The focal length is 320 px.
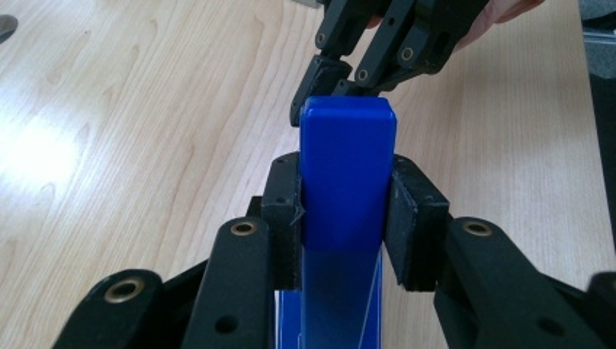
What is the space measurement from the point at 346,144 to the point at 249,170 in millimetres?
136

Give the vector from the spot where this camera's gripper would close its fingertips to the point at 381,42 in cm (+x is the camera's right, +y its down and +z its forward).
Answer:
(2.1, -5.8, 2.2)

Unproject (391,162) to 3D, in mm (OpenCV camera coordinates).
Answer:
(22, -3, 84)

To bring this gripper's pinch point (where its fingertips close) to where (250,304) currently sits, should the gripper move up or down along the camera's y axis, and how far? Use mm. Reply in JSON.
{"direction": "down", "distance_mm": 20}

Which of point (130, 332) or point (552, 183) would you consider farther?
point (552, 183)

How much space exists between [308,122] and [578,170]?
7.60 inches

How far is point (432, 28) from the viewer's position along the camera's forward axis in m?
0.12

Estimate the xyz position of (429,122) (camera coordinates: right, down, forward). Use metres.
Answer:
(0.081, -0.035, 0.211)

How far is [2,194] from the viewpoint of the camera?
221 millimetres

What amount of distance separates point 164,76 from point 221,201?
0.415ft

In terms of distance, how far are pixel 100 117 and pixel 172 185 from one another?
0.305 ft

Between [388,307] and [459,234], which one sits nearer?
[459,234]

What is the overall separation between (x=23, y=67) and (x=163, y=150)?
17.6cm

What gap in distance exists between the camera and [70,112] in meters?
0.25

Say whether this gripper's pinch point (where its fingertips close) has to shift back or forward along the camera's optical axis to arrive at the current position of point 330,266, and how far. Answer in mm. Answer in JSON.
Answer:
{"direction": "back", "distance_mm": 18}

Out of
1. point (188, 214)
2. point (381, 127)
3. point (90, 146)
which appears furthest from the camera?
point (90, 146)

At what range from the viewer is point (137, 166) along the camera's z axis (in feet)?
0.72

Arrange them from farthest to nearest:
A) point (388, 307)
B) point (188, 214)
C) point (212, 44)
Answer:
point (212, 44), point (188, 214), point (388, 307)

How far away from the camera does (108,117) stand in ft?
0.79

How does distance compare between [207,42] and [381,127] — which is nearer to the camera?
[381,127]

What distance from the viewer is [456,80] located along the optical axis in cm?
22.3

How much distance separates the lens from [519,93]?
0.21 m

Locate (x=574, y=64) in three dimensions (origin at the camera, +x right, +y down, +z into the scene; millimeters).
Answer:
(187, -77, 219)

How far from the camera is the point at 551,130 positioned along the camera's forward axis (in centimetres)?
19.9

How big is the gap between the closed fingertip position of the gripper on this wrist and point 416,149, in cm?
11.1

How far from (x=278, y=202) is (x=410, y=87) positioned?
0.18 m

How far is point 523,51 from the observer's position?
228mm
